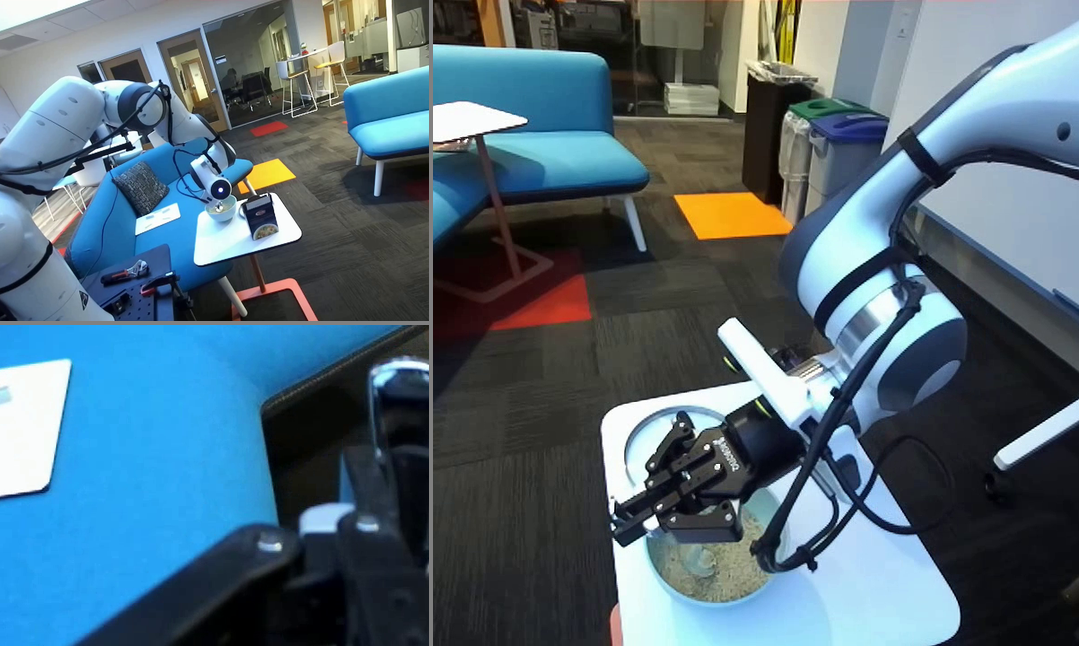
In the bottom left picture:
greater camera distance (the surface at [16, 409], the surface at [271, 629]) ... the surface at [16, 409]
shallower of the blue sofa @ [175, 454] and the surface at [234, 586] ... the surface at [234, 586]
the surface at [161, 525] to the blue sofa @ [175, 454] straight line ... 0.090 m
the surface at [194, 362]/the surface at [194, 449] closer to camera ... the surface at [194, 449]
